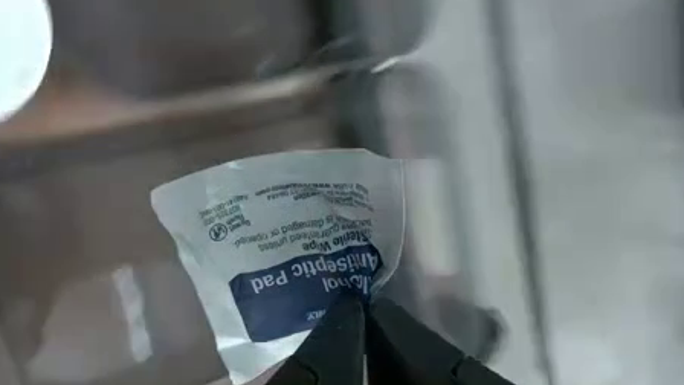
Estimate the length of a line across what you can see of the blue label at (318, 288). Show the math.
True size ~ 3.4 cm
Edges: (240, 312), (378, 271)
Size in the image = sqrt((378 - 240)**2 + (312 - 271)**2) = 144 px
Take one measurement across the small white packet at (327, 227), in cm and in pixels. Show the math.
True size ~ 5.3 cm
Edges: (196, 287), (402, 194)
Size in the image = sqrt((402 - 196)**2 + (287 - 194)**2) = 226 px
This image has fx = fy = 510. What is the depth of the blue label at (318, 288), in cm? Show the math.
Distance = focal length * true size / size in the image = 510 * 3.4 / 144 = 12.0 cm
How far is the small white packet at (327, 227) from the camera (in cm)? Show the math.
Distance = focal length * true size / size in the image = 510 * 5.3 / 226 = 12.0 cm
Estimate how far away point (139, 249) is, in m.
0.227
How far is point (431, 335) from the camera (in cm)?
8.5
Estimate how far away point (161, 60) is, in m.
0.223
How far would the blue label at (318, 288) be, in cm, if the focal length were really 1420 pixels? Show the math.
Distance = focal length * true size / size in the image = 1420 * 3.4 / 144 = 33.5 cm
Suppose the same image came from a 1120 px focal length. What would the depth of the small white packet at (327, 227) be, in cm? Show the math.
Distance = focal length * true size / size in the image = 1120 * 5.3 / 226 = 26.3 cm
